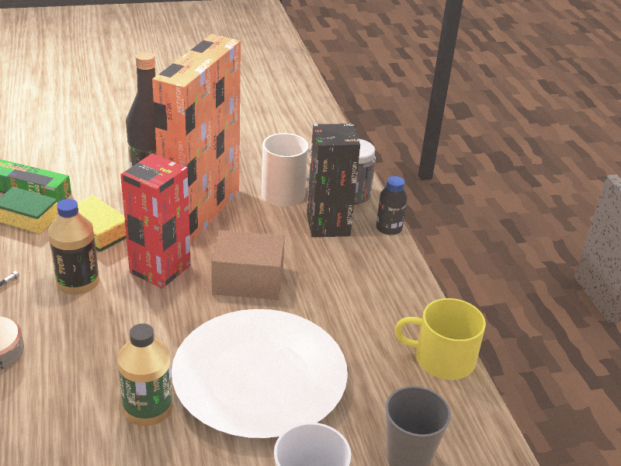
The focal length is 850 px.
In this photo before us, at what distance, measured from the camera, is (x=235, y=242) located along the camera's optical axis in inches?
52.87

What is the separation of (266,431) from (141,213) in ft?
1.27

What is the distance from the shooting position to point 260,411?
1155 mm

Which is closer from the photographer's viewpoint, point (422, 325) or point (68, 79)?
point (422, 325)

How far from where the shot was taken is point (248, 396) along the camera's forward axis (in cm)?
117.5

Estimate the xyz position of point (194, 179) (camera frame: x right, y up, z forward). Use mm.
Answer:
(-189, 87, 1383)

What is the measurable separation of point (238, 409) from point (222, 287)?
0.24m

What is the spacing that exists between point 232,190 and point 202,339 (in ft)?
1.26

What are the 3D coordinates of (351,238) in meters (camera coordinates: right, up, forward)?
(0.071, -0.009, 1.484)

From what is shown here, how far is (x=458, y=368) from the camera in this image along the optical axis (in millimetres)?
1215

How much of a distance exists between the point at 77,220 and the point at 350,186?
44.7cm

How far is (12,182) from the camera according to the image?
1505 mm

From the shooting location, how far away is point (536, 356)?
7.347 ft

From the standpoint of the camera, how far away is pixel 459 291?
2433mm

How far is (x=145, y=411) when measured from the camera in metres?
1.11

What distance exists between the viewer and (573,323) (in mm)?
2353

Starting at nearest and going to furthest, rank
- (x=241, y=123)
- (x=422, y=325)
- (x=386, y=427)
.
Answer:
(x=386, y=427), (x=422, y=325), (x=241, y=123)

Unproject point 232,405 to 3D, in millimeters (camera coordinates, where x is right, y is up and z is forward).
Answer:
(-107, -236, 1160)

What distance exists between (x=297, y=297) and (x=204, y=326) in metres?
0.17

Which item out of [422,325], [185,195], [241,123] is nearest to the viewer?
[422,325]

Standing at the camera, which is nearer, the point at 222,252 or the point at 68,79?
the point at 222,252

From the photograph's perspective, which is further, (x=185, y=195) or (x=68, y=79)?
(x=68, y=79)

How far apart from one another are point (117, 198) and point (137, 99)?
9.49 inches
